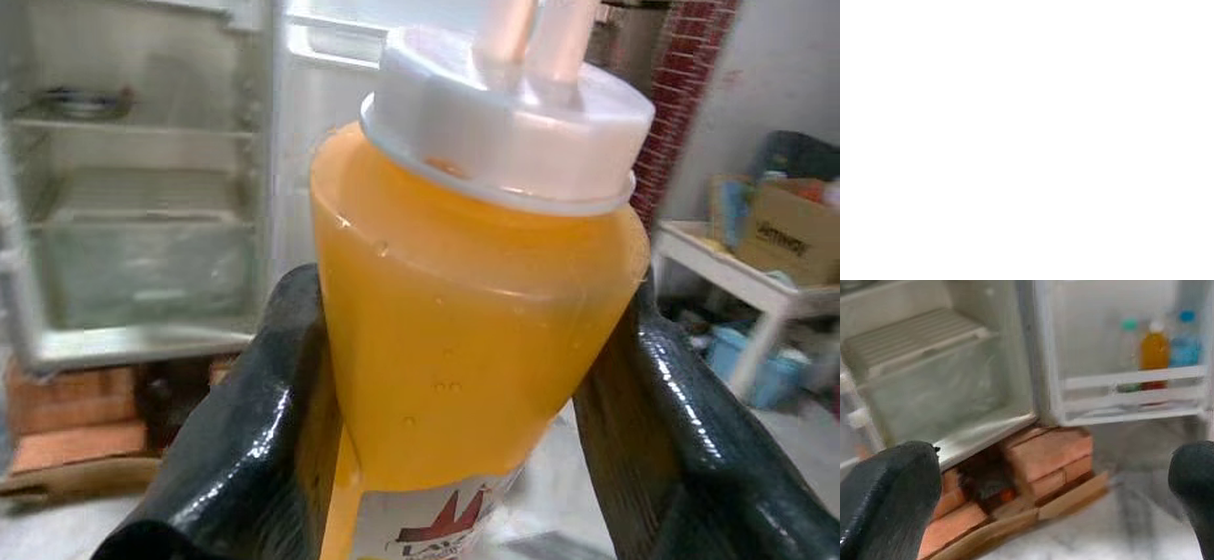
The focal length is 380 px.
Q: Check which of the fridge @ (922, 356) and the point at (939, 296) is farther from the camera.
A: point at (939, 296)
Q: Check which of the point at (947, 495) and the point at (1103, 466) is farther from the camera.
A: point at (1103, 466)
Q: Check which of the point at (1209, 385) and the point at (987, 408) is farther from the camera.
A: point at (987, 408)
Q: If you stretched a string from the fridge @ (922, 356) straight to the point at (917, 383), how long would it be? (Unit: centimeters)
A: 6.3
